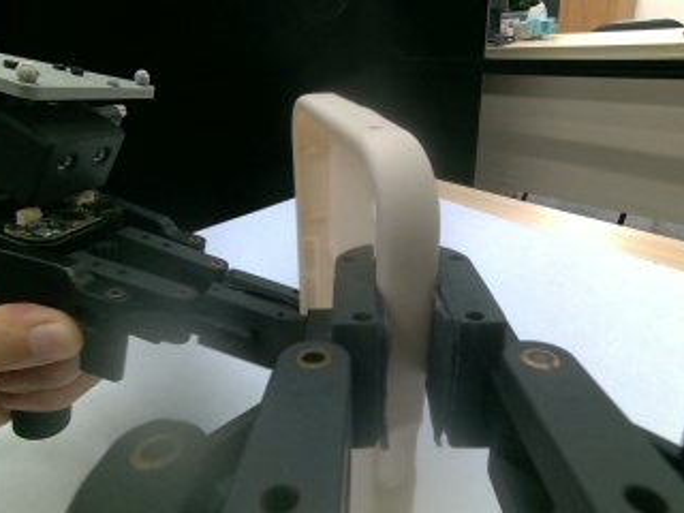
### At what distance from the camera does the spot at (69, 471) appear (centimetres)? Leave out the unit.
26.7

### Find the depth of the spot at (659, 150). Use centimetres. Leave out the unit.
127.4

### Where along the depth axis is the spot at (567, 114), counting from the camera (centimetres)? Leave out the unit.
143.9

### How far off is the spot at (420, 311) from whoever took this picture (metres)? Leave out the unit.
0.085

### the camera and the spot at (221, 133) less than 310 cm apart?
yes

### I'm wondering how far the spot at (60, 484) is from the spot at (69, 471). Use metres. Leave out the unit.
0.008

